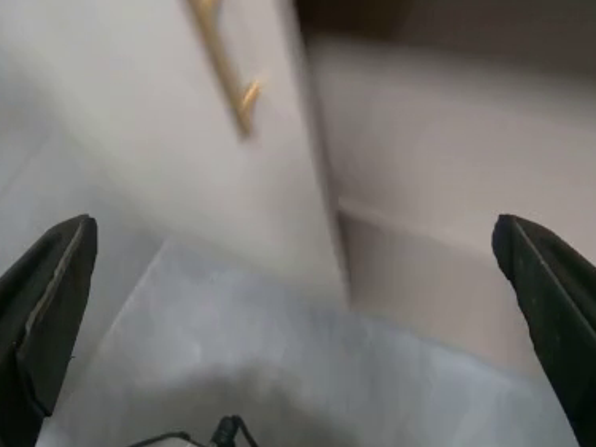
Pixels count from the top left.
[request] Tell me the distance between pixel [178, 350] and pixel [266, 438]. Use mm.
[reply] 231mm
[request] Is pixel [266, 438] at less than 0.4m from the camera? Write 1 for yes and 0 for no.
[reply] 0
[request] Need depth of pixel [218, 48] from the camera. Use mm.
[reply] 373mm
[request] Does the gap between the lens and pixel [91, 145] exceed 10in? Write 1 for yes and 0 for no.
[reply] 1
